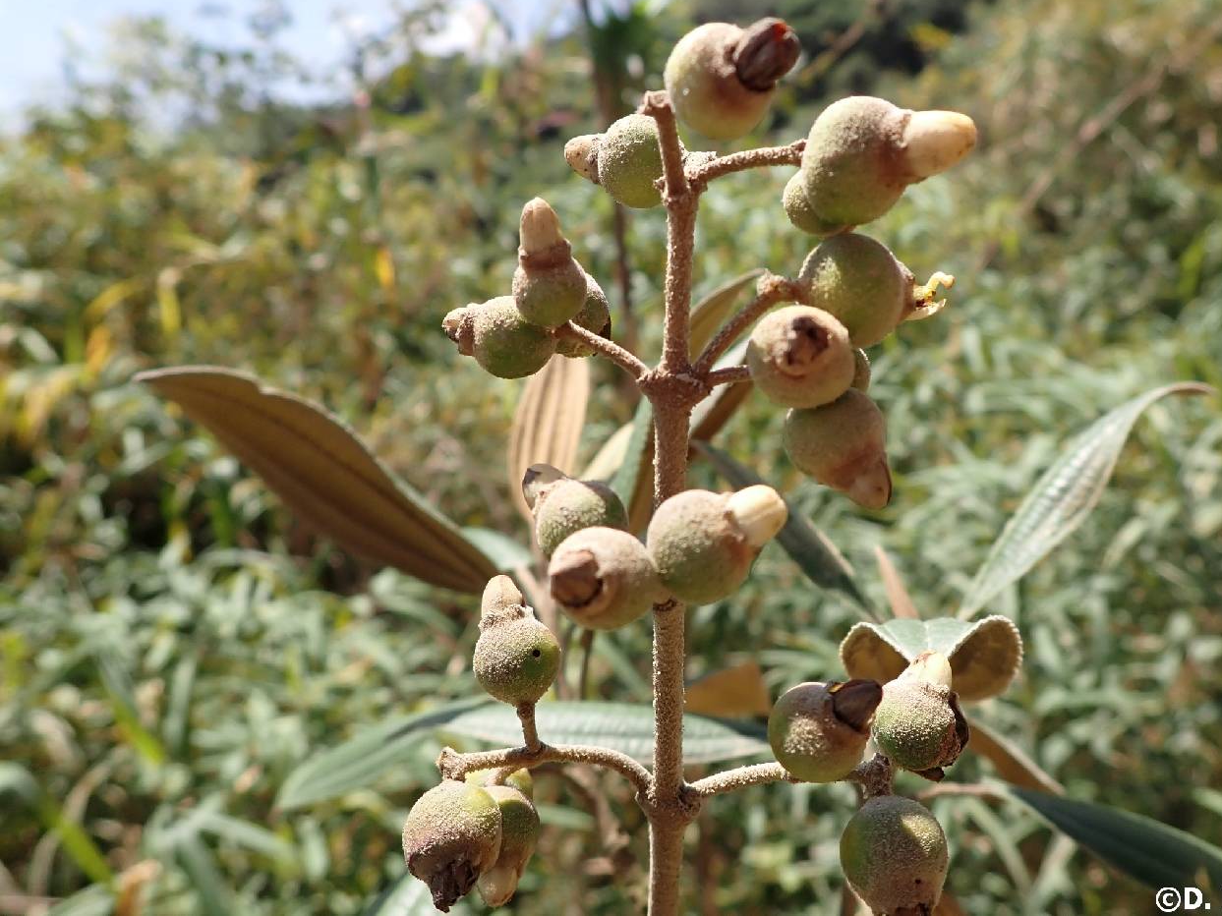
Query: Measured side to side, is the seed capsule located at (877, 155) larger than 2cm?
Result: no
Query: Measure how far the thin twig located at (540, 758) and the seed capsule located at (877, 155) are from each other. Report lengths in centimetres.
Result: Approximately 5.3cm.
Query: How much length does the seed capsule located at (877, 155) have in centimetres?
Result: It measures roughly 1.3cm.
Query: How long does the thin twig located at (540, 758) measure from end to end in centimetres?
Result: Looks like 1.7cm.
